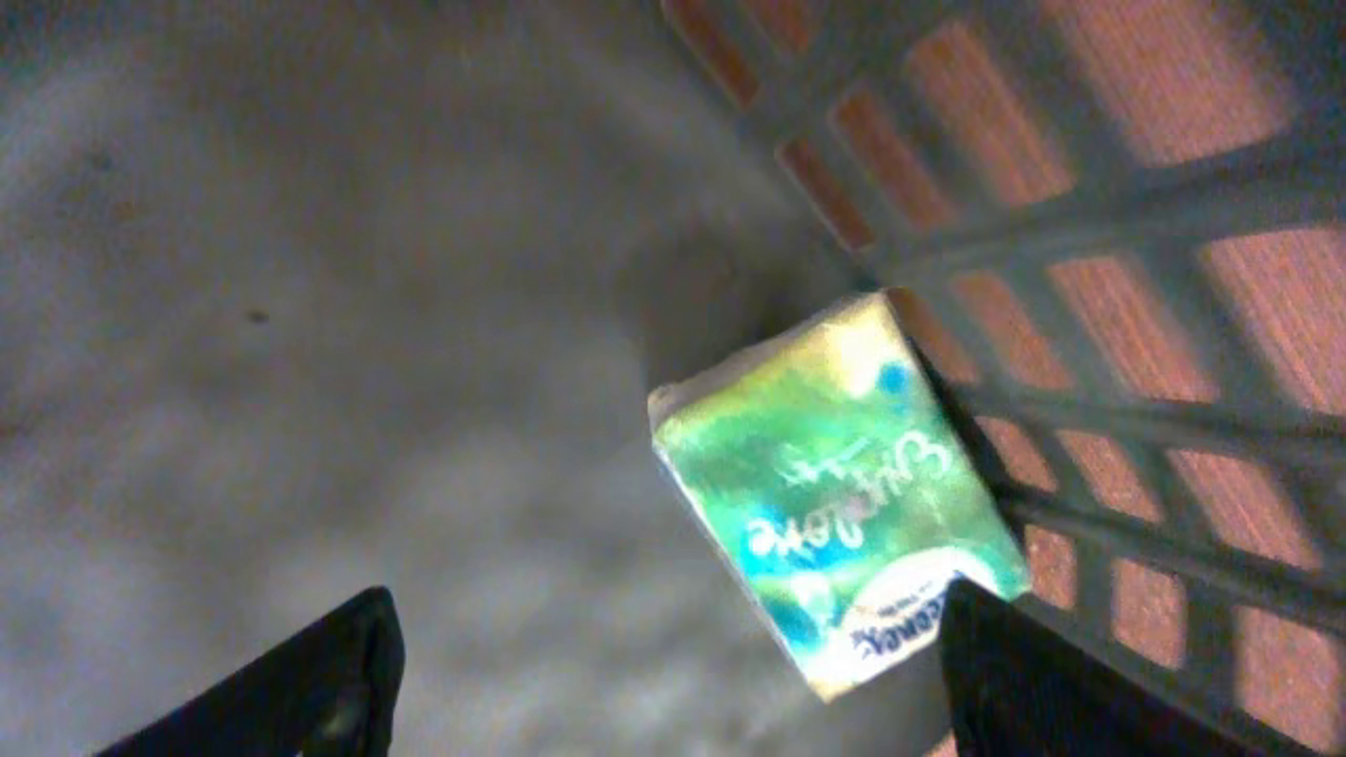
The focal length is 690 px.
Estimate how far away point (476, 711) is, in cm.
15.7
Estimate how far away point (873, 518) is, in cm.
13.3
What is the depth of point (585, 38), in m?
0.14
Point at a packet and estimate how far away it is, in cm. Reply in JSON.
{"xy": [806, 442], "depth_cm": 12.9}
